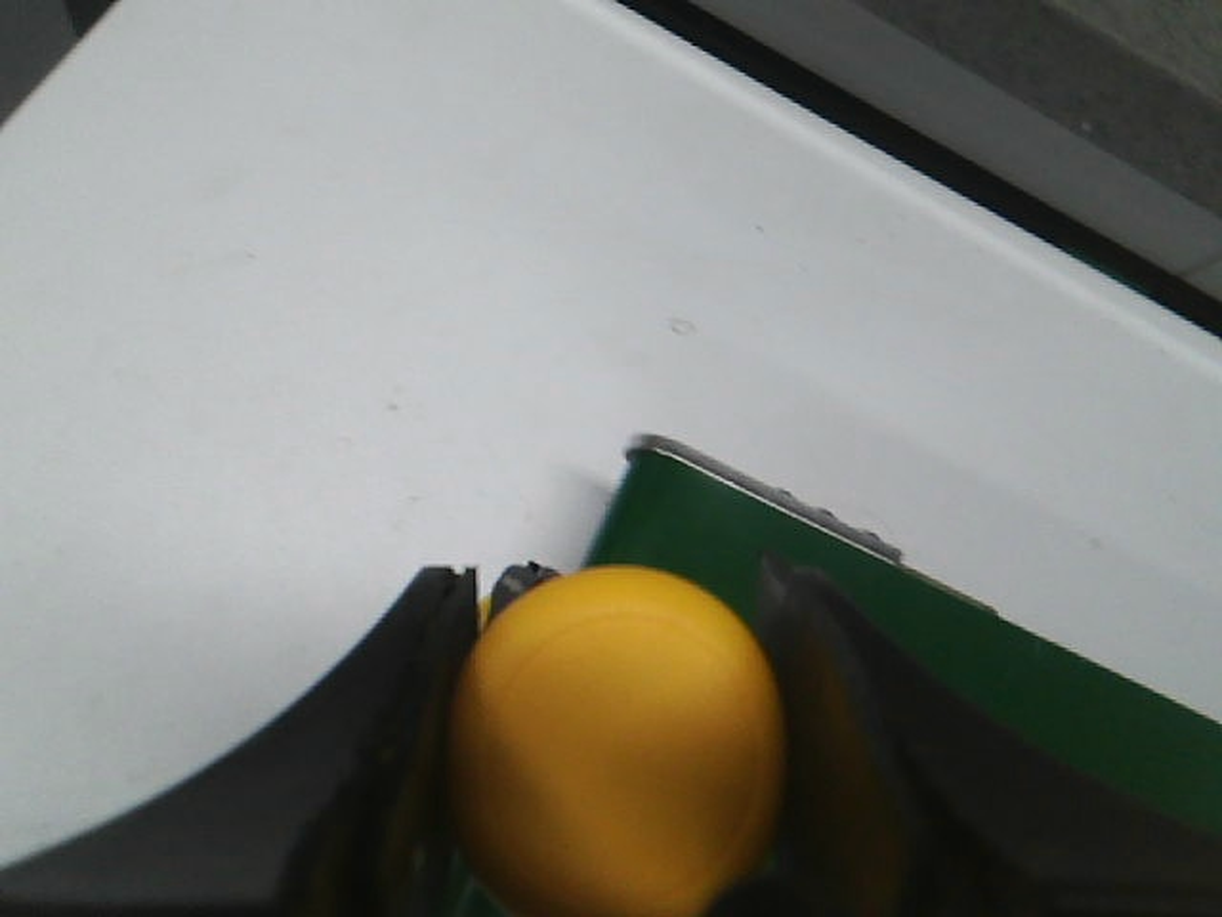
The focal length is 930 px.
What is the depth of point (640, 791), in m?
0.096
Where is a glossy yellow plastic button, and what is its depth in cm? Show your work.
Pixel: (617, 734)
Opposite edges: (451, 742), (781, 742)
Apparent size = 781 - 451 = 330 px
Physical size ~ 3.6 cm
Depth = focal length * physical size / apparent size = 930 * 3.6 / 330 = 10.1 cm
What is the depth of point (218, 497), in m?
0.289
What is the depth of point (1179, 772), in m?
0.260
